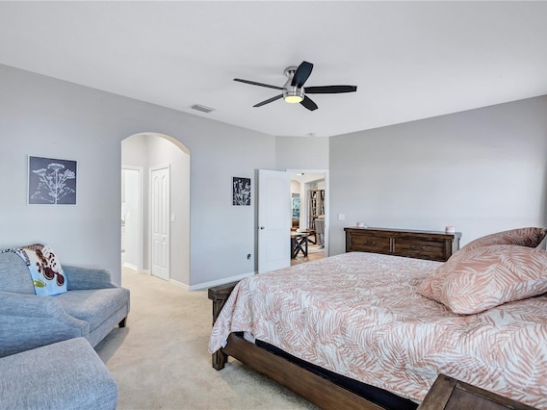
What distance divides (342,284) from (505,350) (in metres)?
1.03

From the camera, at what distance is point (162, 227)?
16.9ft

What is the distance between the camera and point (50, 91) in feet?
10.4

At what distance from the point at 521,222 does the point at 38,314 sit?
5.11m

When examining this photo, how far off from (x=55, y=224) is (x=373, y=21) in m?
3.60

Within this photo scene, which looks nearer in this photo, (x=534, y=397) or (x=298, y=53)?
(x=534, y=397)

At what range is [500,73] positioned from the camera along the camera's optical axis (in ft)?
9.42

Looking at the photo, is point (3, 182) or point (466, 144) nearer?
point (3, 182)

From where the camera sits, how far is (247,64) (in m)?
2.75

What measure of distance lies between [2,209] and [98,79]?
5.28 feet

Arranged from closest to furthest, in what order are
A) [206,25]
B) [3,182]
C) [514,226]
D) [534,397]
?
[534,397]
[206,25]
[3,182]
[514,226]

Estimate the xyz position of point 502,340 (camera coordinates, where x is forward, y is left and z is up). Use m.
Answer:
(1.14, -0.92, -0.54)

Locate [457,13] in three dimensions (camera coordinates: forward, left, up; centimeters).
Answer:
(197, -128, 132)

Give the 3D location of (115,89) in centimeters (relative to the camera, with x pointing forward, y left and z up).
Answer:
(348, 186, 137)

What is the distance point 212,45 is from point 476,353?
268 cm

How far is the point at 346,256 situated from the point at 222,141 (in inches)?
114

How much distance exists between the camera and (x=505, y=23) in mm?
2078

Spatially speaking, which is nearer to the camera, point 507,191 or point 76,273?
point 76,273

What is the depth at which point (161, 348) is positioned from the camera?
269 centimetres

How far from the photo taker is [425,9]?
1925mm

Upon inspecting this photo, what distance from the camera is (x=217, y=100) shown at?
3772 millimetres

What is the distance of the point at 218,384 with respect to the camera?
213 cm

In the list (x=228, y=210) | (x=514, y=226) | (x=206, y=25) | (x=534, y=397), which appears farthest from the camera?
(x=228, y=210)
